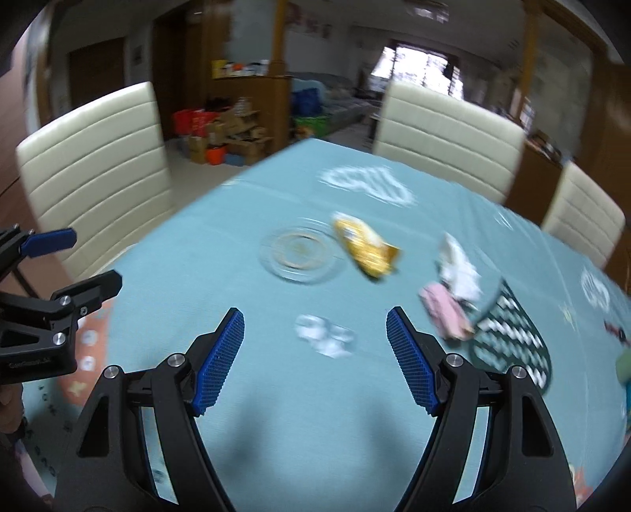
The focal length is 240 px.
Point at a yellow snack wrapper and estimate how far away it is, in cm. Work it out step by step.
Position in the image: (373, 255)
Edges: (332, 222), (392, 268)
Apparent size = √((392 − 332)² + (268 − 222)²) = 76 px
Physical size ≈ 8.4 cm
Depth = focal length × physical size / apparent size = 240 × 8.4 / 76 = 26.5 cm
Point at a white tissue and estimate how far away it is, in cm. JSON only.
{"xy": [458, 274], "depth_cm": 21.2}
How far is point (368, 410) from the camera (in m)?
0.15
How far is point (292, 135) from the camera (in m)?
2.38
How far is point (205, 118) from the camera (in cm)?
188.7
